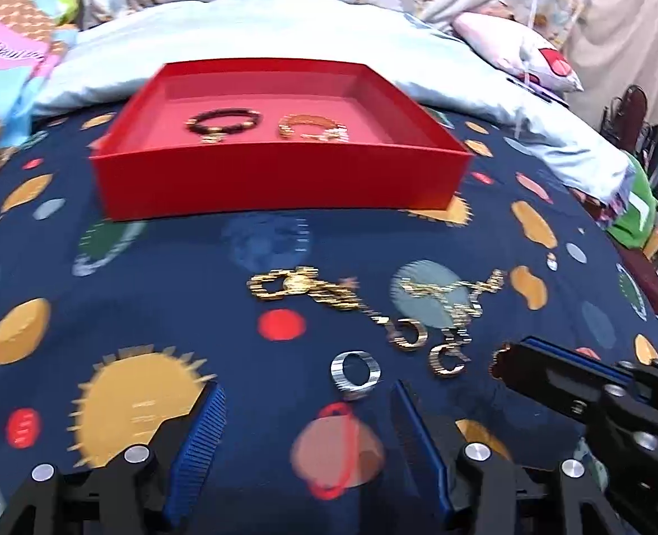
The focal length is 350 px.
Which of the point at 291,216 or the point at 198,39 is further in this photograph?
the point at 198,39

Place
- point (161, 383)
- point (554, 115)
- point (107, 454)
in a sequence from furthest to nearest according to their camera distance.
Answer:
point (554, 115) → point (161, 383) → point (107, 454)

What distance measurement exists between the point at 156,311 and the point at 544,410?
0.684ft

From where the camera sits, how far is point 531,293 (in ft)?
0.67

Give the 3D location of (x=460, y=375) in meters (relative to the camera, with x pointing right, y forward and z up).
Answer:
(0.065, 0.155, -0.052)

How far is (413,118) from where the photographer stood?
0.28 metres

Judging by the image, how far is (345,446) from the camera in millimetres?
125

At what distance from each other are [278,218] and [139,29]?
74.0 cm

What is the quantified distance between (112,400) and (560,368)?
0.17 meters

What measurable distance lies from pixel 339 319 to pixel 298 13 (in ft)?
3.18

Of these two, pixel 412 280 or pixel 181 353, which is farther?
pixel 412 280

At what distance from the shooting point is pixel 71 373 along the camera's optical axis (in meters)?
0.12

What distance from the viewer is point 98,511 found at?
5.2cm

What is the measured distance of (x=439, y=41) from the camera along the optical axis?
34.94 inches

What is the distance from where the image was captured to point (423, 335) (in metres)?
0.17

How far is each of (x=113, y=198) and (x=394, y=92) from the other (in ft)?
0.88

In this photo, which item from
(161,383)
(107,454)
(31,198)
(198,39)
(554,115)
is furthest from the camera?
(554,115)

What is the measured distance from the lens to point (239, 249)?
0.618 ft

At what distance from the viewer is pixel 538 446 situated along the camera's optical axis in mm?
132

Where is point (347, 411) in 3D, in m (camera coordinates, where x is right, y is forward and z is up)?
(0.008, 0.136, -0.060)

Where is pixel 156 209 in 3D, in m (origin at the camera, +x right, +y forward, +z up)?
(-0.105, 0.192, 0.037)

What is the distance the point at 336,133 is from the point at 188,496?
27.6 cm

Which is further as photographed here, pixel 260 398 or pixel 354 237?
pixel 354 237
